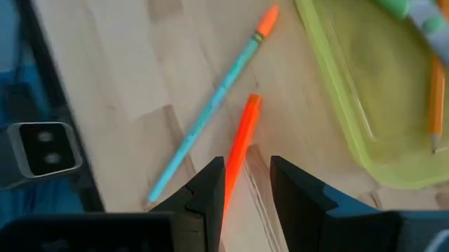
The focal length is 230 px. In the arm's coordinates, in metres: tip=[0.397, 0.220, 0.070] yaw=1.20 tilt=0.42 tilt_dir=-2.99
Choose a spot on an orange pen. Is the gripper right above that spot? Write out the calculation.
Orange pen: at (238, 151)
Where the gripper would land: (261, 150)
Error right in the image ≈ -0.016 m
Error up in the image ≈ 0.000 m
Image right, in the arm's axes = (cos(yaw), sin(yaw)) = (cos(1.20), sin(1.20)) = (0.362, 0.932)
Image up, in the arm's axes = (-sin(yaw), cos(yaw)) = (-0.932, 0.362)
Move = error right × image right + error up × image up = -0.016 × (0.362, 0.932) + 0.000 × (-0.932, 0.362) = (-0.006, -0.015) m
Goal = tip + move = (0.397, 0.220) + (-0.006, -0.015) = (0.391, 0.205) m
Length of the move = √((-0.006)² + (-0.015)²) = 0.016 m
Lined up (within 0.02 m)? 0.016 < 0.02, so yes
